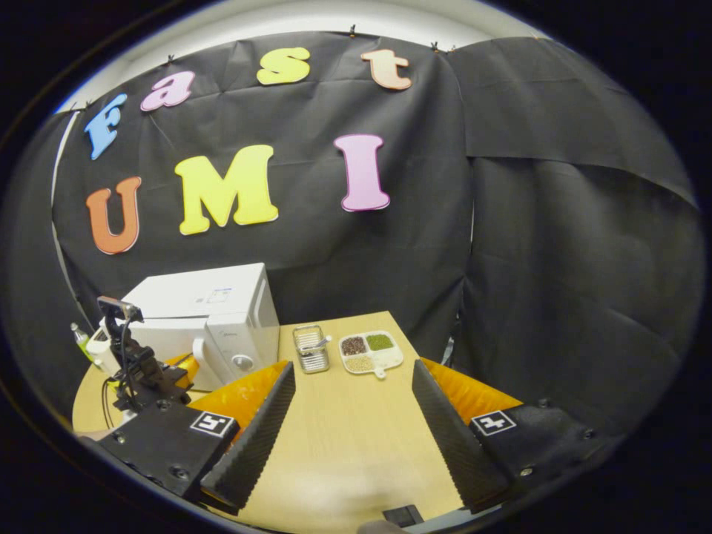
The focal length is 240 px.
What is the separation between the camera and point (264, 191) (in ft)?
2.419

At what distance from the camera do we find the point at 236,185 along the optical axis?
699 millimetres

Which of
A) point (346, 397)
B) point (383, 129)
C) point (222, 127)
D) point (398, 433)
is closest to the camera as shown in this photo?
point (398, 433)

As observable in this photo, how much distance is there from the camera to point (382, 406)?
17.55 inches

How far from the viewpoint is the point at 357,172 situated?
79.2 cm

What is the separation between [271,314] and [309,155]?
23.88 inches

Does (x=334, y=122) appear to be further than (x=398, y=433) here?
Yes

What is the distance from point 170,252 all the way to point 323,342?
65.9 cm

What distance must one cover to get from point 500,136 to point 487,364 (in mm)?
1106

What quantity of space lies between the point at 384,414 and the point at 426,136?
1.060 m

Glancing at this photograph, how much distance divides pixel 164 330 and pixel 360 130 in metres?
0.903

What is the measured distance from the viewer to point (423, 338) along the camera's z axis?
114.4 centimetres

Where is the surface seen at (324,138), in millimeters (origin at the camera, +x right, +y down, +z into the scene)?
(-105, -516, 726)

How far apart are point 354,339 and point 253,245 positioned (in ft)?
1.621

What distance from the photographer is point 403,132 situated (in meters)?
0.769

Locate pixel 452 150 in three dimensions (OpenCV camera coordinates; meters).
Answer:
(0.409, -0.549, 0.832)

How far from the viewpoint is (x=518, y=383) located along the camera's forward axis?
731 millimetres

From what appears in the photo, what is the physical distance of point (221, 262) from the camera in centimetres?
75.9

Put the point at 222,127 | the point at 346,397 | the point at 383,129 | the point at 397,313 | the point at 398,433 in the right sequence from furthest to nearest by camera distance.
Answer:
the point at 397,313, the point at 383,129, the point at 222,127, the point at 346,397, the point at 398,433

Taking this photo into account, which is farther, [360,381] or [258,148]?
[258,148]

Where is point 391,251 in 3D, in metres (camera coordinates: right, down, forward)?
(0.138, -0.071, 0.928)

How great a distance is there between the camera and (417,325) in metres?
1.098
